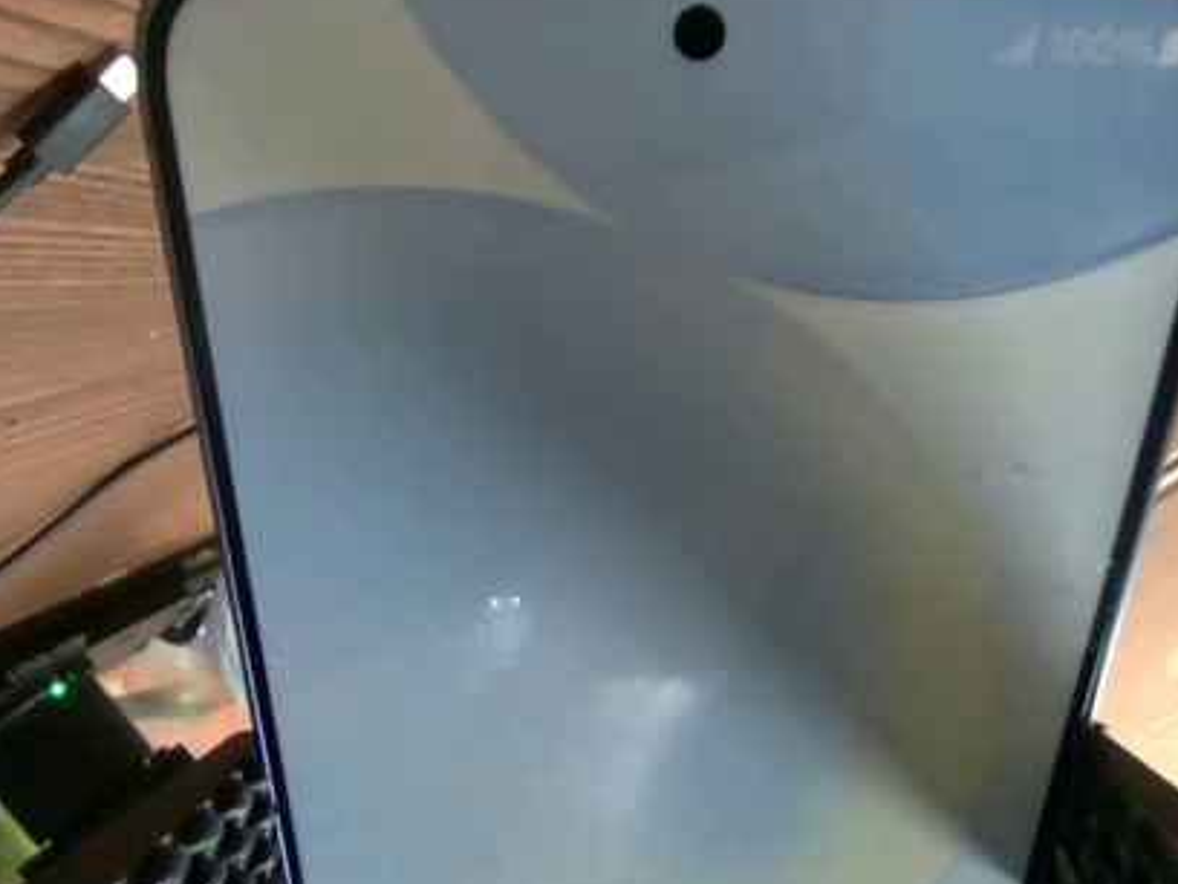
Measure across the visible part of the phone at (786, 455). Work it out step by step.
Real size ≈ 7.3 cm
Endpoints: (209, 455), (1159, 455)
Size in pixels = 1159 − 209 = 950 px
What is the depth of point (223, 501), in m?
0.07
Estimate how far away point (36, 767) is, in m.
0.43
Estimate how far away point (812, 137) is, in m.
0.06
